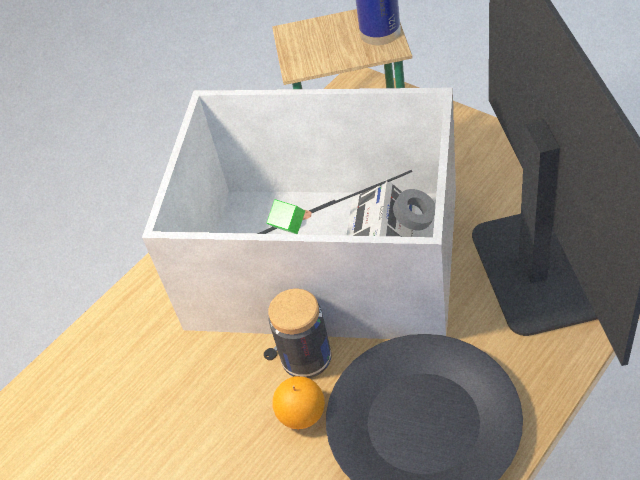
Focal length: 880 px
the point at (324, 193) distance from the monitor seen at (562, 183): 0.5 meters
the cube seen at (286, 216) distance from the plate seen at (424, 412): 0.3 meters
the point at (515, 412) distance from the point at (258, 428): 0.4 meters
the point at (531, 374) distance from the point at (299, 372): 0.3 meters
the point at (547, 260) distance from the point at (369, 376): 0.3 meters
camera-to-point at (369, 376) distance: 1.2 meters
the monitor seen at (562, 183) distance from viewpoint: 1.1 meters
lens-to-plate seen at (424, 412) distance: 1.2 meters
